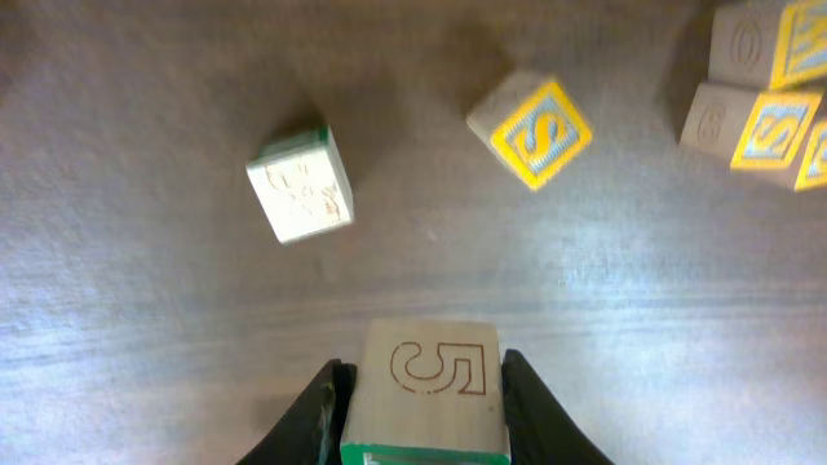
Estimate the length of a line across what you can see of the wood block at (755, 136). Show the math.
True span: about 3.5 cm
Edges: (752, 174), (759, 92)
Span in the image = sqrt((759 - 752)^2 + (174 - 92)^2) = 82 px
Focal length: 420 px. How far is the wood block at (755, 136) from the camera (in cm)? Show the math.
Depth = focal length * true span / span in the image = 420 * 3.5 / 82 = 17.9 cm
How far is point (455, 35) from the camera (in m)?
0.16
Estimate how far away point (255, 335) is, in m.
0.21
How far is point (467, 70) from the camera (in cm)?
17.0
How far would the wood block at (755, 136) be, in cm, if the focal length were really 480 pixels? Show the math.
Depth = focal length * true span / span in the image = 480 * 3.5 / 82 = 20.5 cm
